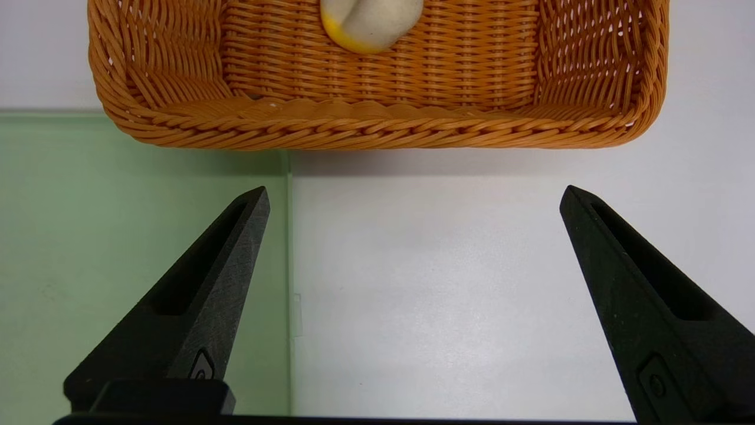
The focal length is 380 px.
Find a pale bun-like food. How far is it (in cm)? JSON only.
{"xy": [372, 20], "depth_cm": 23.4}
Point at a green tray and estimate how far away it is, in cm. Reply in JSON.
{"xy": [118, 248], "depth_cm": 26.8}
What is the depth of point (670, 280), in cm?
8.2
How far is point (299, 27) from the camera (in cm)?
26.0
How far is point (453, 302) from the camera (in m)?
0.29
